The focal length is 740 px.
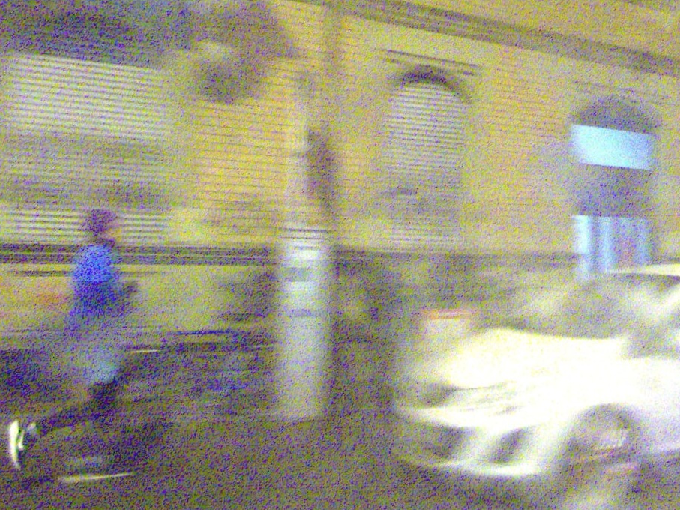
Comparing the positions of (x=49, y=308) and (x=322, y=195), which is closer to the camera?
(x=49, y=308)

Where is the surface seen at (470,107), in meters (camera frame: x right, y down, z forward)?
(1.54, -1.68, 8.60)

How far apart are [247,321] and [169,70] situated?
2.39m

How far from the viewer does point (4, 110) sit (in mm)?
7048

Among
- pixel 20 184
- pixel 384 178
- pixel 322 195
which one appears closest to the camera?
pixel 20 184

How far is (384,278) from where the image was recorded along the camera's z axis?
7120 millimetres

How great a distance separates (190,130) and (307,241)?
1500 millimetres

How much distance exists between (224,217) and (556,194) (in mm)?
4038

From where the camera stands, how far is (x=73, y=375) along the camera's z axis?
5.30 m

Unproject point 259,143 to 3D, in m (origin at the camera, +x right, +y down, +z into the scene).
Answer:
(-0.76, -1.05, 7.58)

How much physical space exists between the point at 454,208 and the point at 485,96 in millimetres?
1331

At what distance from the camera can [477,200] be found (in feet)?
28.1

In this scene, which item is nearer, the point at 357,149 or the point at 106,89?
the point at 106,89

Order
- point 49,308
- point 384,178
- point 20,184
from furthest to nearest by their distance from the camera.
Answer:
1. point 384,178
2. point 20,184
3. point 49,308

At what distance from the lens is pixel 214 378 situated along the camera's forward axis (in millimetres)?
7140

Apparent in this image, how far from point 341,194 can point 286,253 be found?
125cm

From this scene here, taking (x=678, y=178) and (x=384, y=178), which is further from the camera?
(x=678, y=178)

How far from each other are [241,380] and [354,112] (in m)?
2.91

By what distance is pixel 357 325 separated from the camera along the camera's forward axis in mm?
7876

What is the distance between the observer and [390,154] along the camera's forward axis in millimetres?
8398

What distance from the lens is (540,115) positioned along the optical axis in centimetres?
885

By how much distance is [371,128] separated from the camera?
8123 millimetres

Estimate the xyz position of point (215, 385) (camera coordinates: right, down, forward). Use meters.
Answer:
(-1.08, 1.13, 7.02)
